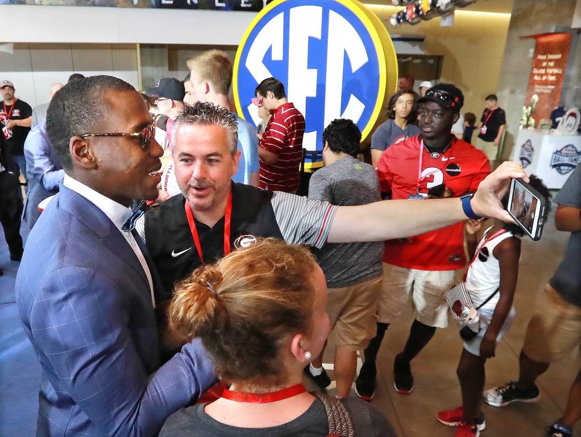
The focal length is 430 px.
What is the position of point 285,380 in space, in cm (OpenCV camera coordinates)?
(-1, 34, 89)

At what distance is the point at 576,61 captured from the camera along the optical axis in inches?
316

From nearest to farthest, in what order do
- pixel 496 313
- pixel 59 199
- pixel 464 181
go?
1. pixel 59 199
2. pixel 496 313
3. pixel 464 181

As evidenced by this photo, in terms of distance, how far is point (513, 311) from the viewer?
2234 millimetres

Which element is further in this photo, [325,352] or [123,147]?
[325,352]

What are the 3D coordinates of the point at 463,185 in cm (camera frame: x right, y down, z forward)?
(101, -19, 250)

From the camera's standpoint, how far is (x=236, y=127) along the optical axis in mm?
1538

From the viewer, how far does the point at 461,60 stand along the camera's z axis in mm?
10984

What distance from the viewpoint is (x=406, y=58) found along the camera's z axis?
10.6m

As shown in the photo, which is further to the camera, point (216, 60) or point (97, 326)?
point (216, 60)

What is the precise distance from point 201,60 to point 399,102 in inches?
81.5

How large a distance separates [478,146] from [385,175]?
9395 mm

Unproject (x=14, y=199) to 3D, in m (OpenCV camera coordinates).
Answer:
(-2.78, -0.20, 4.32)

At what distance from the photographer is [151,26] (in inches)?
293

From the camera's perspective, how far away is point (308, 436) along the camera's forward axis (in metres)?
0.84

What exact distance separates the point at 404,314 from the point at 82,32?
7122mm

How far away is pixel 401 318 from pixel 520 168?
2668 mm

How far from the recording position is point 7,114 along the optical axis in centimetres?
637

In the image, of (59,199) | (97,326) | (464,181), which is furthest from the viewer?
(464,181)

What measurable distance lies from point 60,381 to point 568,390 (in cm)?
309

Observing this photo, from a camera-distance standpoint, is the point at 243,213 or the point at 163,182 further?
the point at 163,182

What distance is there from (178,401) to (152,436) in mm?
90

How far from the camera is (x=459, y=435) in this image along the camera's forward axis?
2.38 metres
